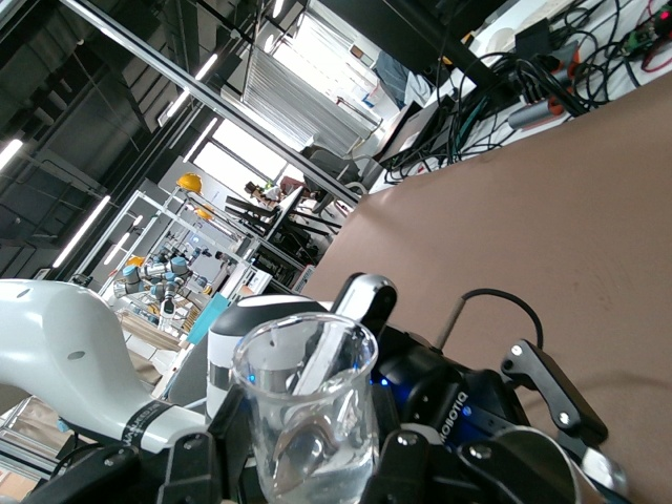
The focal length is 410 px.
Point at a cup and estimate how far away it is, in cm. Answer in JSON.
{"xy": [301, 368], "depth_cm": 16.6}
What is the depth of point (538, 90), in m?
0.640
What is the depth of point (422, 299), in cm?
63.9
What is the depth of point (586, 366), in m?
0.338
